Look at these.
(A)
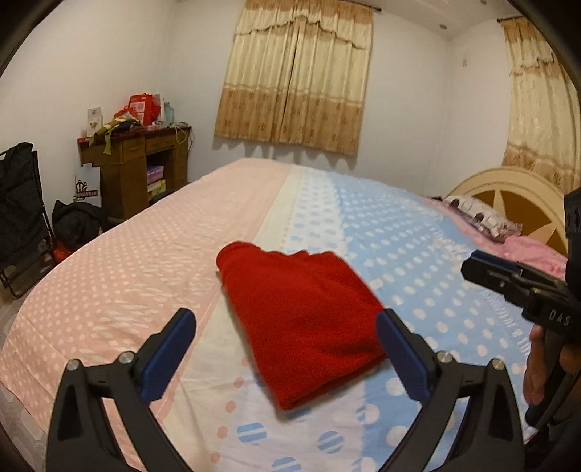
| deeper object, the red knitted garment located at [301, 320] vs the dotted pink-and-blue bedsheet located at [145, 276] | the dotted pink-and-blue bedsheet |
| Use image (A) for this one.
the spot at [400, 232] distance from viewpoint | 62 cm |
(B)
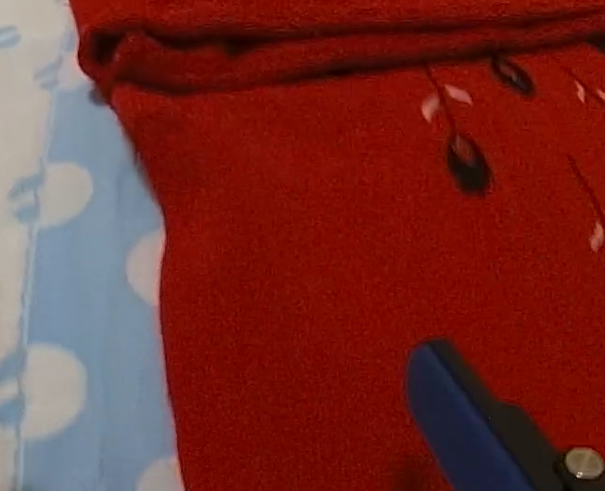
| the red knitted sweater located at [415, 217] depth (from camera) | 17 cm |
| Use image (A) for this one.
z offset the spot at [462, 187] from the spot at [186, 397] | 113 cm |
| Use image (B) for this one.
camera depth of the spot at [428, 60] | 22 cm |
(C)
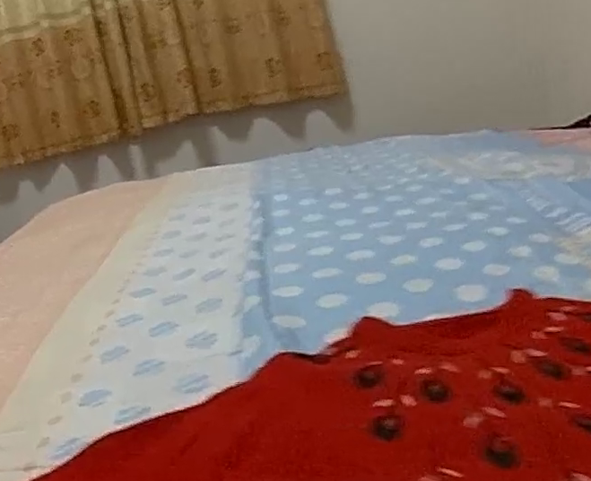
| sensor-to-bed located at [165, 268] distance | 65 cm |
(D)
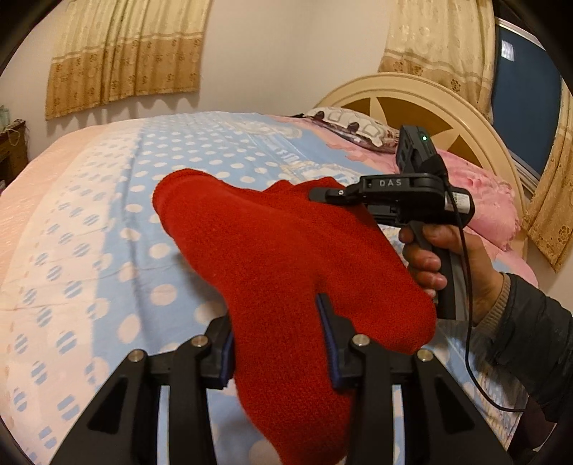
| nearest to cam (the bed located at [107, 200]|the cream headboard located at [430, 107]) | the bed |
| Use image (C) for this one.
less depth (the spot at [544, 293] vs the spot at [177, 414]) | the spot at [177, 414] |
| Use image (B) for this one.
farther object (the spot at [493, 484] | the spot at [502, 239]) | the spot at [502, 239] |
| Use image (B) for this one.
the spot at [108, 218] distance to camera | 17 cm |
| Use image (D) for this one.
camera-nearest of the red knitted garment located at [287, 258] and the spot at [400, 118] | the red knitted garment located at [287, 258] |
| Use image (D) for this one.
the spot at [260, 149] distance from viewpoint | 54 cm |
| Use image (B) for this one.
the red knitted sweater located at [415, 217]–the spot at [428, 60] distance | 8 cm |
